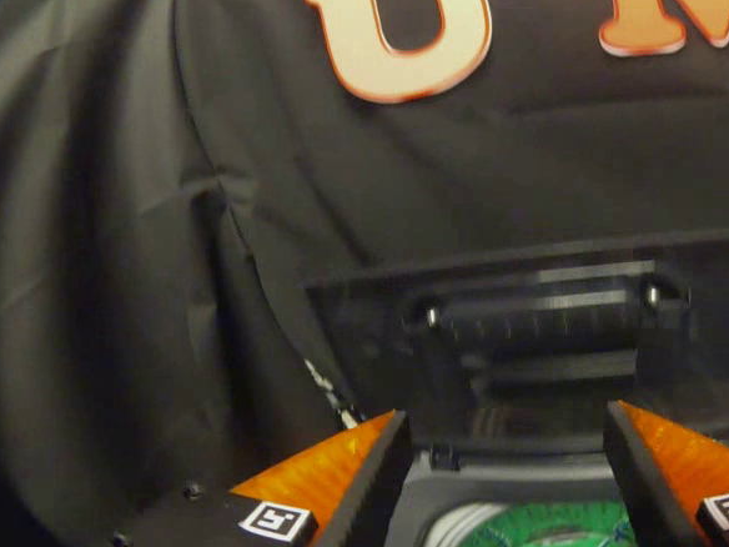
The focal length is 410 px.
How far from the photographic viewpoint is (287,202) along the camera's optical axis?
2.513 ft

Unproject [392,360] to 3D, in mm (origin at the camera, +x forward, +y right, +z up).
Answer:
(313, 19, -77)

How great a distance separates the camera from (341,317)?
0.312 meters

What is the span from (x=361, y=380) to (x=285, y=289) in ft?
1.643

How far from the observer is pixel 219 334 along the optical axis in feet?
2.420

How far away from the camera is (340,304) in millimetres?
306

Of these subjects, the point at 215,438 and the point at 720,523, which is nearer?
the point at 720,523

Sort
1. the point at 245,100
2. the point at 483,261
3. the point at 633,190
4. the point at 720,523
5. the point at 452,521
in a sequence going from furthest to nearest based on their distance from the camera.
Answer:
the point at 245,100 → the point at 633,190 → the point at 452,521 → the point at 483,261 → the point at 720,523

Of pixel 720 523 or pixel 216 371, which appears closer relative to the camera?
pixel 720 523

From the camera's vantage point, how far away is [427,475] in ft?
1.194

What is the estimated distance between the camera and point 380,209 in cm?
70.2

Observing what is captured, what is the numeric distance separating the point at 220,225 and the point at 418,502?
0.603 meters

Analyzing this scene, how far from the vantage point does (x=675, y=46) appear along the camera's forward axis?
32.3 centimetres

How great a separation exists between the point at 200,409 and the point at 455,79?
785 millimetres

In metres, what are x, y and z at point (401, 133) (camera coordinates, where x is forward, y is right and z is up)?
(0.604, 0.047, 0.249)

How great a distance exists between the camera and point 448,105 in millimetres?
537

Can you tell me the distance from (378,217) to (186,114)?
17.30 inches
